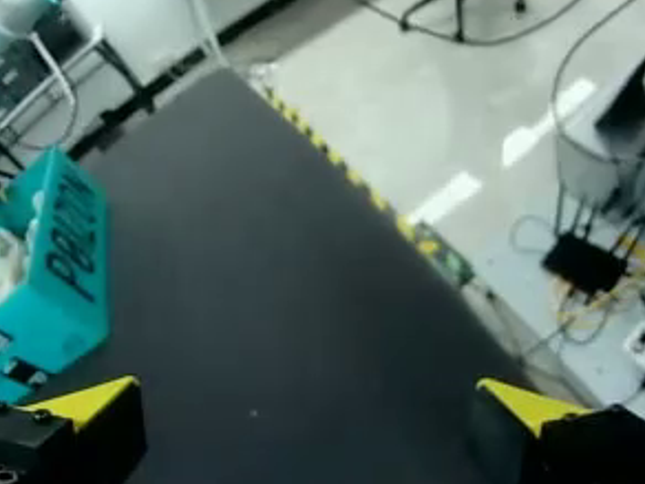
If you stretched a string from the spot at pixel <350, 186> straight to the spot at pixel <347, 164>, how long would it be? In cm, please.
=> 125.4
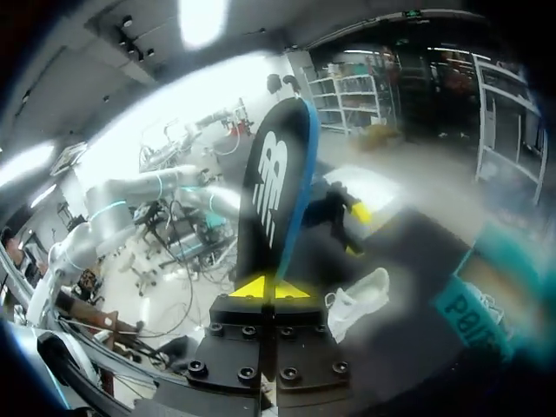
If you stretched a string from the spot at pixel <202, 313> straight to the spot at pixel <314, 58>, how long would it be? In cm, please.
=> 629.5
